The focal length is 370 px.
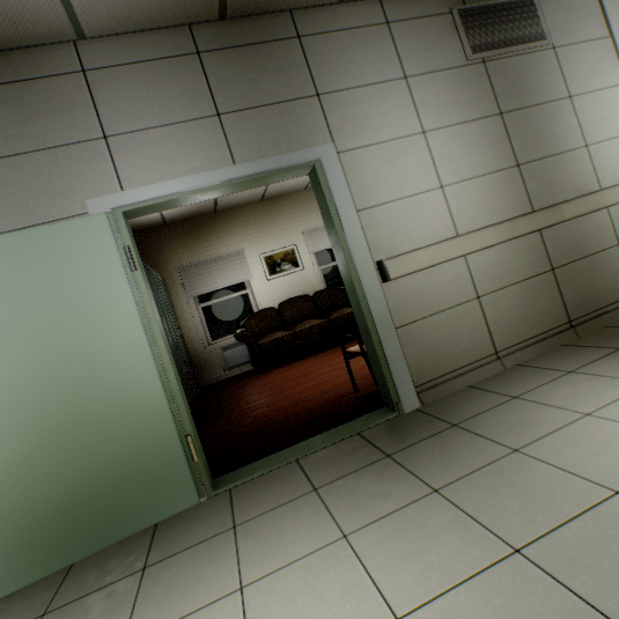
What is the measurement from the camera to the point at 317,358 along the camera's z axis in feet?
21.2

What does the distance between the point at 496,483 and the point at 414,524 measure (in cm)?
45

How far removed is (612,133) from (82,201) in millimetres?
4730

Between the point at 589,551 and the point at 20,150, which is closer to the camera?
the point at 589,551

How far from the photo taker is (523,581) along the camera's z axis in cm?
129

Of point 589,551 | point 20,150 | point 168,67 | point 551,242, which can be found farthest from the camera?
point 551,242

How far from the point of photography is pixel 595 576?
1236mm

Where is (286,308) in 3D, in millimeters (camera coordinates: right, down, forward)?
(-481, -34, 7364)

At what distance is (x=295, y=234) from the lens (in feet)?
26.1

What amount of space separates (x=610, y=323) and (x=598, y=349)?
736 millimetres

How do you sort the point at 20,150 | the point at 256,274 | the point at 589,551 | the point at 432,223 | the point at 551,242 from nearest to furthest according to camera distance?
the point at 589,551
the point at 20,150
the point at 432,223
the point at 551,242
the point at 256,274

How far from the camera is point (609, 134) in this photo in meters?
3.65

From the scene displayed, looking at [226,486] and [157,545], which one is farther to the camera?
[226,486]

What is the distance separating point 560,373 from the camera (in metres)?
2.80

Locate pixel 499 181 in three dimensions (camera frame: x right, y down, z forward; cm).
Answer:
(166, -113, 330)

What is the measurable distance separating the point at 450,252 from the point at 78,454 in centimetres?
303

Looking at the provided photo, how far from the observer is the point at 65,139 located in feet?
7.89

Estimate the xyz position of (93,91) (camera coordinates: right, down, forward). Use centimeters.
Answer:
(-152, -152, 246)

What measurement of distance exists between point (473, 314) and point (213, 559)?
257cm

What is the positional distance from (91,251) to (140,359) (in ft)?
2.52

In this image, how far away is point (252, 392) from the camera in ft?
17.7

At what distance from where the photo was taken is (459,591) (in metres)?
1.32

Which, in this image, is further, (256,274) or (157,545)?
(256,274)
